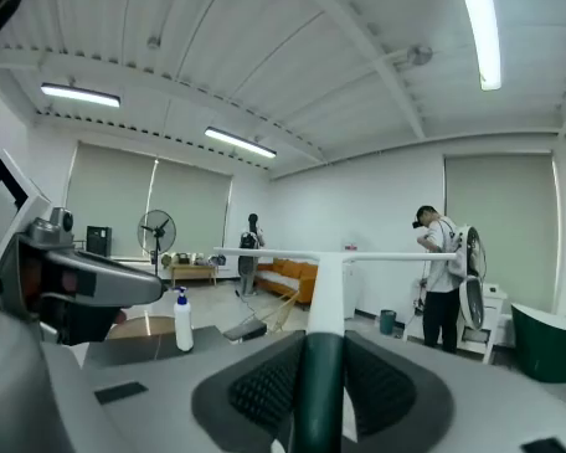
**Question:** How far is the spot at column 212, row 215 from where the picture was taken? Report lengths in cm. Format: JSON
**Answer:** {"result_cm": 433.5}

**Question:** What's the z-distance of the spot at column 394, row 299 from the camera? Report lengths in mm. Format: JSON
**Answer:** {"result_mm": 2169}

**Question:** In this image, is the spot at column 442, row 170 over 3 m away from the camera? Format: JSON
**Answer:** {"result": false}

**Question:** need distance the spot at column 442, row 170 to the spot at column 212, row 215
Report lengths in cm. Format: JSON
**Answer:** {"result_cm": 445.2}

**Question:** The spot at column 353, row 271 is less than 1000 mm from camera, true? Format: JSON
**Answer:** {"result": false}

